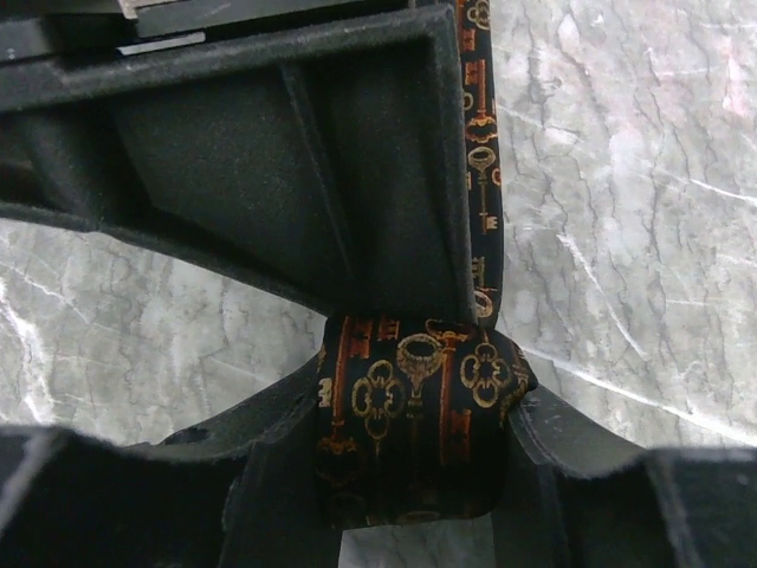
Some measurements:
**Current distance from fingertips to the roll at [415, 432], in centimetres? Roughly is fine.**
7 centimetres

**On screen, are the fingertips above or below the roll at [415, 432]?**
above

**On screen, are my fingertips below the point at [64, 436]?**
no

